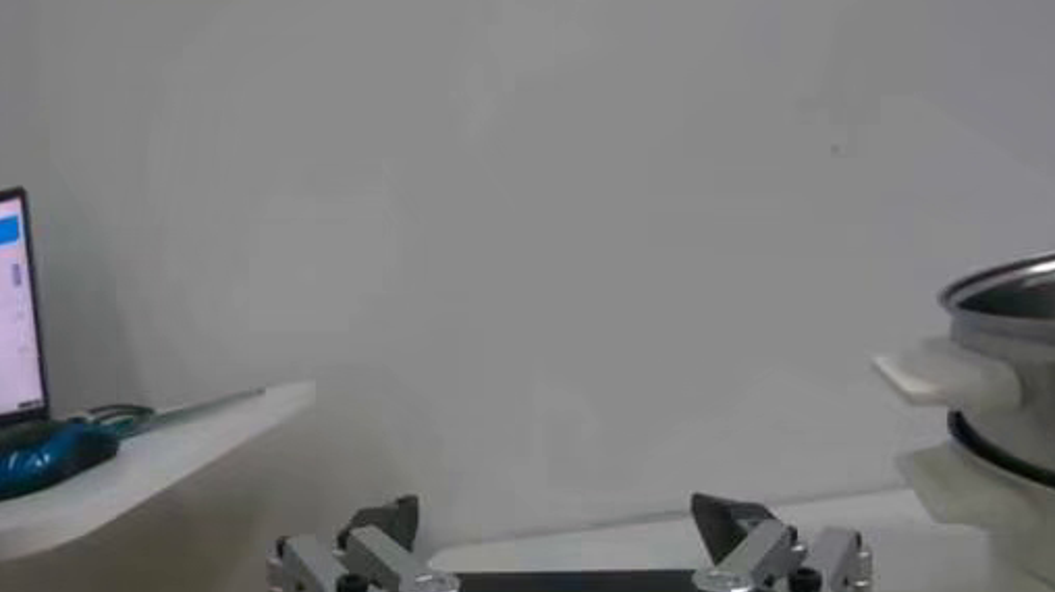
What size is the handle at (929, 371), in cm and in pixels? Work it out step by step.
Actual size ≈ 7.3 cm
Edge pixels: (872, 364), (1021, 383)
Size in pixels = √((1021 − 872)² + (383 − 364)²) = 150 px
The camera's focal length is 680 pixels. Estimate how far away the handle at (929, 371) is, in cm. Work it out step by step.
Distance = focal length × actual size ÷ size in pixels = 680 × 7.3 ÷ 150 = 33.1 cm
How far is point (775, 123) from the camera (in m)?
0.607
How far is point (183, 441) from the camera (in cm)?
48.7
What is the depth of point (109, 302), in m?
0.756
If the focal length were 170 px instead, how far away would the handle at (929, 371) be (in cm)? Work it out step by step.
Distance = focal length × actual size ÷ size in pixels = 170 × 7.3 ÷ 150 = 8.3 cm
